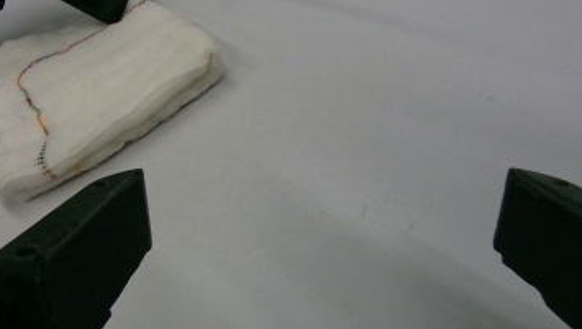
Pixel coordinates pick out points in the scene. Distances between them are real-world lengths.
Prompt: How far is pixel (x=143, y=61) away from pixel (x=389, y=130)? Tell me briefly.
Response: The distance separating pixel (x=143, y=61) and pixel (x=389, y=130) is roughly 14.4 centimeters.

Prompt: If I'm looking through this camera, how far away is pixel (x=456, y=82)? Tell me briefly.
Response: The depth at pixel (x=456, y=82) is 17.2 centimeters.

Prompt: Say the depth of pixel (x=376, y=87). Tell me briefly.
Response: The camera is separated from pixel (x=376, y=87) by 18.1 centimeters.

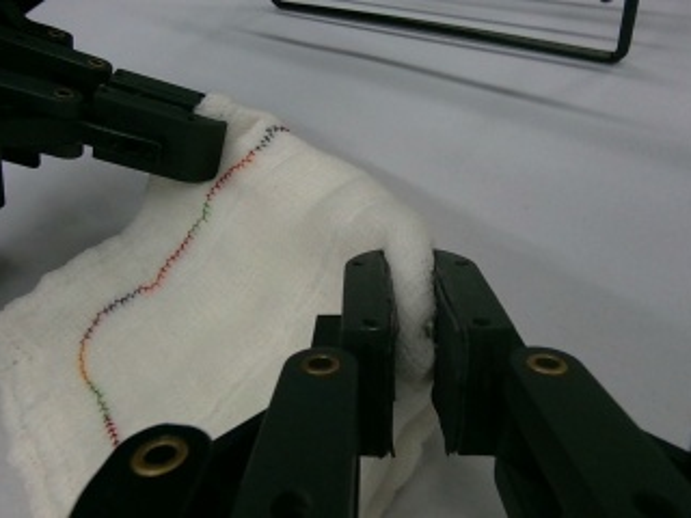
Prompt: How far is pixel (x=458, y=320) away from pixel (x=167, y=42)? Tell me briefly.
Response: The distance separating pixel (x=458, y=320) and pixel (x=167, y=42) is roughly 29.9 centimeters.

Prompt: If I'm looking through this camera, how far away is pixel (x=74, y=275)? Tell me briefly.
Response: The depth at pixel (x=74, y=275) is 17.5 centimeters.

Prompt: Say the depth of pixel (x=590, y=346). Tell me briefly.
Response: The camera is separated from pixel (x=590, y=346) by 12.1 centimeters.

